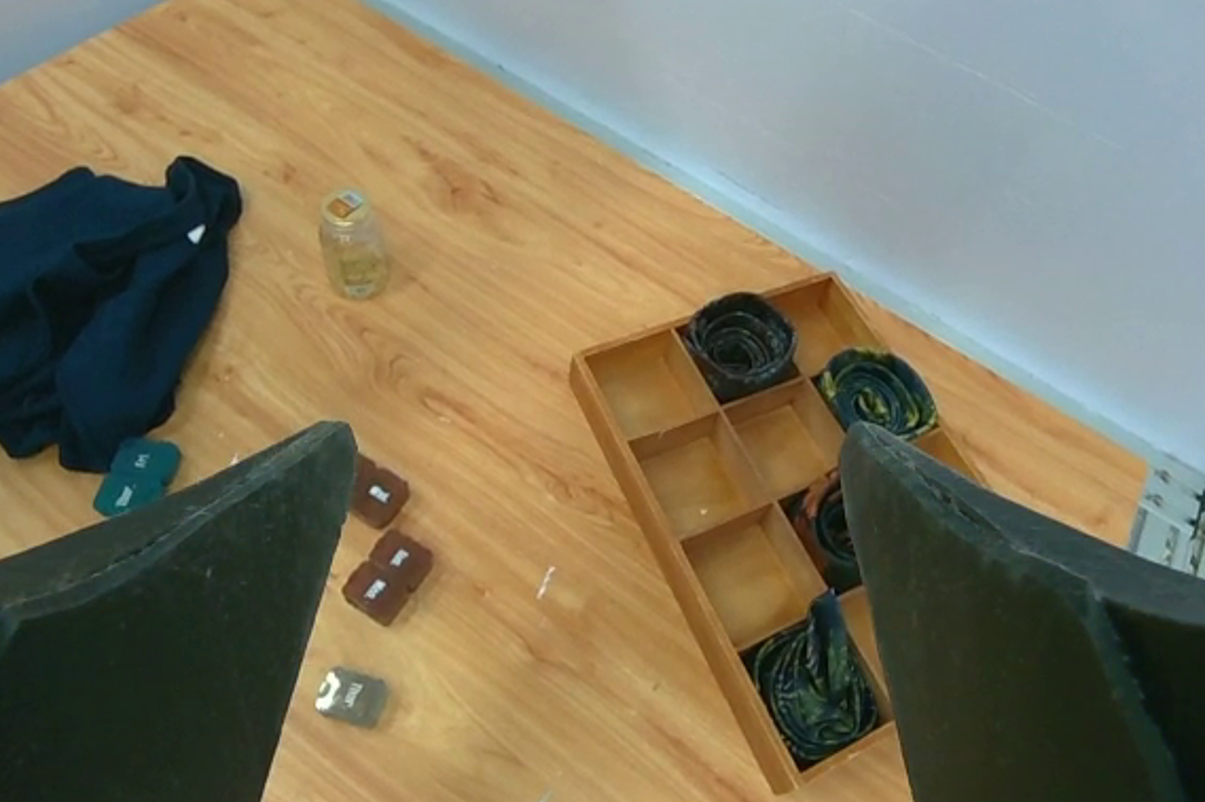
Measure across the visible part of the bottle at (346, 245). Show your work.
True size ≈ 4.8 cm
Edge pixels: (324, 251), (382, 237)
Size in the image = √((382 - 324)² + (251 - 237)²) = 60 px
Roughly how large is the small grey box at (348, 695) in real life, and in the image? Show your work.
True size ≈ 4.2 cm
Edge pixels: (320, 686), (383, 707)
Size in the image = √((383 - 320)² + (707 - 686)²) = 66 px
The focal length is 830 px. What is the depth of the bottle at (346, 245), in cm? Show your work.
Depth = focal length · true size / size in the image = 830 · 4.8 / 60 = 66.4 cm
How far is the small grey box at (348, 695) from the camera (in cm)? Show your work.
Depth = focal length · true size / size in the image = 830 · 4.2 / 66 = 52.8 cm
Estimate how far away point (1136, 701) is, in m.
0.065
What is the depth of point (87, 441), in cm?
58.1
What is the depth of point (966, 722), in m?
0.096
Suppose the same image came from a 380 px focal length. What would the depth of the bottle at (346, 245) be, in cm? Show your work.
Depth = focal length · true size / size in the image = 380 · 4.8 / 60 = 30.4 cm
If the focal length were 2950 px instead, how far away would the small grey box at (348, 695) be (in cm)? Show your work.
Depth = focal length · true size / size in the image = 2950 · 4.2 / 66 = 187.7 cm
